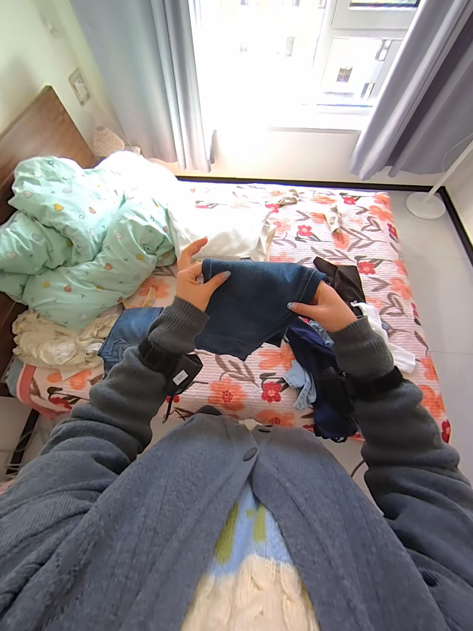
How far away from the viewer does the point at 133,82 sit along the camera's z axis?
5.057 feet

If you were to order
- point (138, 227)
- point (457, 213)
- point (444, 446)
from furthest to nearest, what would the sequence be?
point (457, 213), point (138, 227), point (444, 446)

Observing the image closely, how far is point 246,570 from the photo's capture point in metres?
0.15

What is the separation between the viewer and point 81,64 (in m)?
1.50

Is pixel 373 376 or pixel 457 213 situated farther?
pixel 457 213

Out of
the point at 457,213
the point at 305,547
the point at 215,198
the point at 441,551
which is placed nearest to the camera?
the point at 305,547

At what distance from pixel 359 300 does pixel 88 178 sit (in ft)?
4.97

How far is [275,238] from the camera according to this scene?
139.4 cm

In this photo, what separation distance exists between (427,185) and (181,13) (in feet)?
6.87

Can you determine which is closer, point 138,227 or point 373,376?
point 373,376

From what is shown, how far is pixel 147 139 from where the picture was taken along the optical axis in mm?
1860

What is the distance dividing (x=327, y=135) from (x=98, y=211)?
1.78 meters

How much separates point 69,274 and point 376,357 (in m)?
1.23

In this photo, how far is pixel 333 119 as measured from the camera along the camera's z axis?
5.582 feet

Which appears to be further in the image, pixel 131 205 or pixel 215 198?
pixel 215 198

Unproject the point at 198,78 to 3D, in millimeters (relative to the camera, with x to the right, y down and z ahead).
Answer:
(-240, -1502, 1430)

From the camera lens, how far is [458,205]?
6.084 ft

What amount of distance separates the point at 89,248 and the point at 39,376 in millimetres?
615

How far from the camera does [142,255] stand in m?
1.08

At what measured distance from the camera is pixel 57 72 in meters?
1.38

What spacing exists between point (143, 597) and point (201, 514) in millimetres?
62

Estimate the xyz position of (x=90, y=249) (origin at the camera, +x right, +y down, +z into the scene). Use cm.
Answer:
(-68.3, -30.8, 105.1)

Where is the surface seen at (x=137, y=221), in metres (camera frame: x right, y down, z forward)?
(-0.460, -0.432, 1.042)
